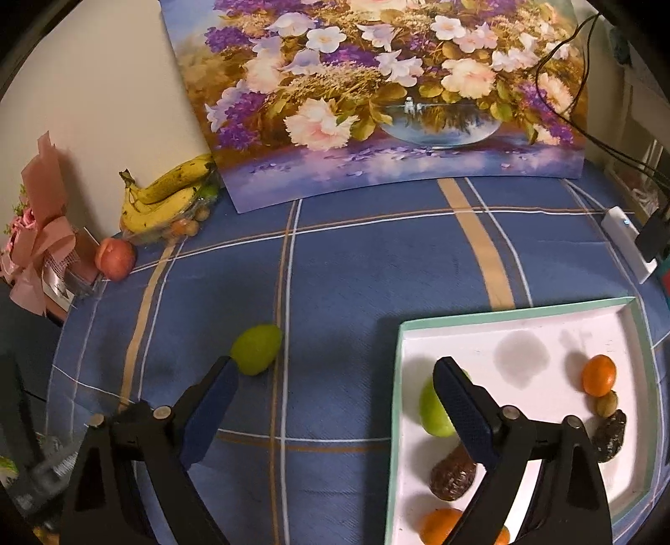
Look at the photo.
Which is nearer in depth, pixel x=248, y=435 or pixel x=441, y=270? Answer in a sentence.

Pixel x=248, y=435 is nearer.

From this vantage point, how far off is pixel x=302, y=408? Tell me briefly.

Maybe 19.6 cm.

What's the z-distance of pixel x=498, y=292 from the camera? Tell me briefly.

Maybe 20.3 cm.

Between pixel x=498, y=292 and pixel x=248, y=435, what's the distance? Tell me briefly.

Around 26.0 cm.

